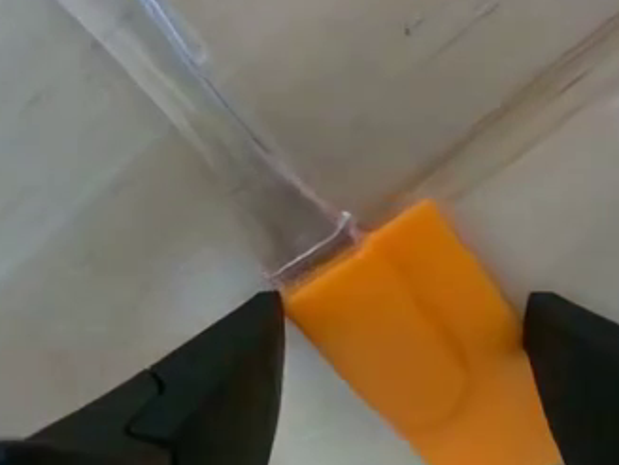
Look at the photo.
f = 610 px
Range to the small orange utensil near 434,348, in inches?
3.8 inches
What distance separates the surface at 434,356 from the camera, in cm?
9.7 centimeters
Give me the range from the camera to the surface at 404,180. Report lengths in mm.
88 millimeters
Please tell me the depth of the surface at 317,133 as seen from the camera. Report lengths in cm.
8.8 centimeters
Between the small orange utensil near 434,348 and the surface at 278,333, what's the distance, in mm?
25 millimeters
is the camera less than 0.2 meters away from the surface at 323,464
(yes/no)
yes
